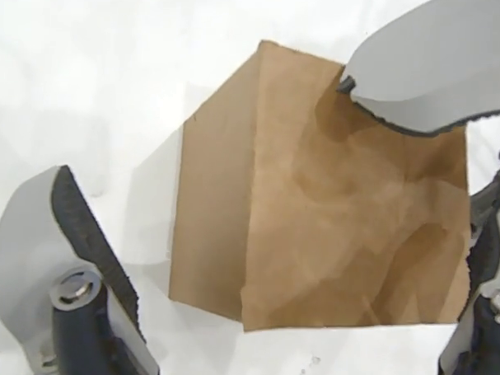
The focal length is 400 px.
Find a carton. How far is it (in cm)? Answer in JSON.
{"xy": [341, 199], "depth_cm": 11.4}
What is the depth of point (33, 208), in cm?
8.0
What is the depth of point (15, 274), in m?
0.07
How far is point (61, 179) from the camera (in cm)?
9.1
